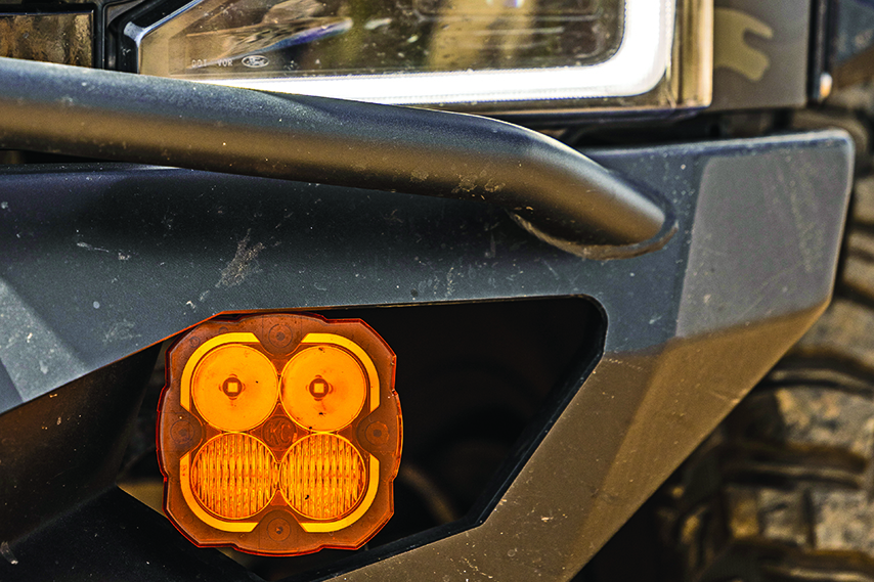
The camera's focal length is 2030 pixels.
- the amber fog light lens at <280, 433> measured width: 125 millimetres
